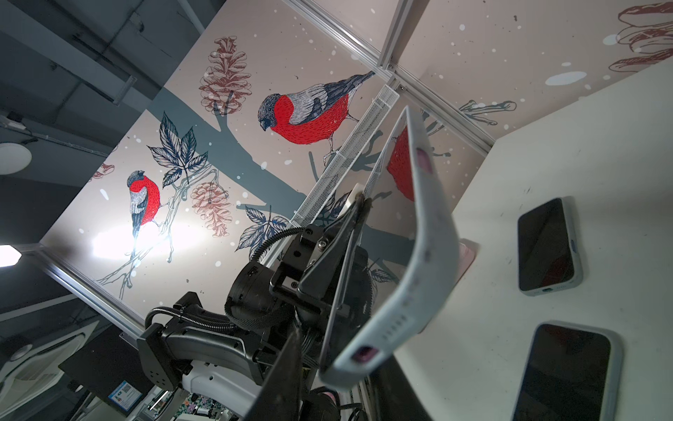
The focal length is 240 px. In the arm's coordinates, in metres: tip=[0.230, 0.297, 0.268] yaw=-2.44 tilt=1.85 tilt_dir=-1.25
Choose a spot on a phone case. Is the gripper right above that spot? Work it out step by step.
Phone case: pixel (430, 248)
Going straight down, the gripper lands at: (336, 342)
Error right in the image ~ 0.047 m
Error up in the image ~ -0.042 m (measured in the arm's xy plane; from this camera angle, the point appears above the landing spot)
Image right, in the arm's axes = (cos(yaw), sin(yaw)) = (cos(-2.44), sin(-2.44)) = (-0.764, -0.645)
Image up, in the arm's axes = (-sin(yaw), cos(yaw)) = (0.645, -0.764)
Move = error right * image right + error up * image up = 0.047 * (-0.764, -0.645) + (-0.042) * (0.645, -0.764) = (-0.063, 0.002) m
Target = tip + move = (0.230, 0.297) + (-0.063, 0.002) = (0.167, 0.299) m
Distance to move = sqrt((-0.063)**2 + 0.002**2) = 0.063 m
Lined up (within 0.02 m)? 0.063 >= 0.02, so no
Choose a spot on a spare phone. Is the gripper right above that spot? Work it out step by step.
Spare phone: pixel (546, 244)
Going straight down, the gripper lands at: (336, 342)
Error right in the image ~ 0.192 m
Error up in the image ~ 0.249 m
Image right, in the arm's axes = (cos(yaw), sin(yaw)) = (cos(-2.44), sin(-2.44)) = (-0.764, -0.645)
Image up, in the arm's axes = (-sin(yaw), cos(yaw)) = (0.645, -0.764)
Move = error right * image right + error up * image up = 0.192 * (-0.764, -0.645) + 0.249 * (0.645, -0.764) = (0.014, -0.314) m
Target = tip + move = (0.230, 0.297) + (0.014, -0.314) = (0.244, -0.017) m
Distance to move = sqrt(0.014**2 + (-0.314)**2) = 0.314 m
Lined up (within 0.02 m)? 0.314 >= 0.02, so no
